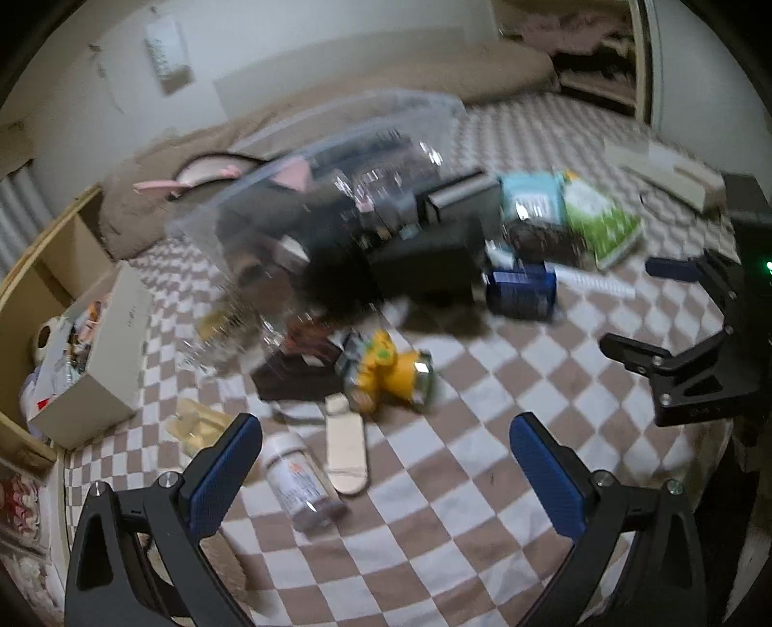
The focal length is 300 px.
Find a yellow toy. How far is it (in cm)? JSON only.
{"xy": [403, 375], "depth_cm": 26.8}
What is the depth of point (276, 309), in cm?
39.9
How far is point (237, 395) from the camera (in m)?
0.329
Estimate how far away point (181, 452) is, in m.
0.279
